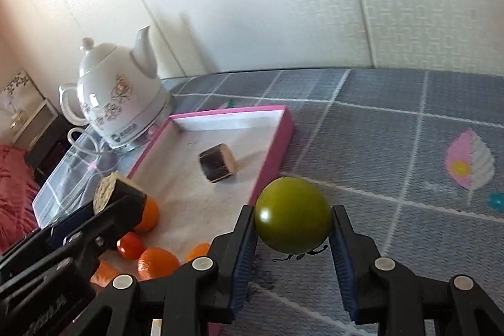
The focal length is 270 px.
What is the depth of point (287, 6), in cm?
32.4
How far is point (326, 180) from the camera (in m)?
0.236
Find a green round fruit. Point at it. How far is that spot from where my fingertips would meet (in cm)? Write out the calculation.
Where the fingertips would meet: at (294, 215), depth ≈ 12.9 cm
Green round fruit: at (292, 211), depth ≈ 9.9 cm
Ahead = object depth - fingertip depth = 9.9 - 12.9 = -3.0 cm
Right of the fingertips ≈ -0.1 cm
Down from the fingertips ≈ -1.0 cm
Straight-line distance = sqrt(ahead^2 + right^2 + down^2) = sqrt((-3.0)^2 + (-0.1)^2 + (-1.0)^2) = 3.2 cm
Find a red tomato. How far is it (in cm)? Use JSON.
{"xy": [129, 245], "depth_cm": 21.9}
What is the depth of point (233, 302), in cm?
6.5
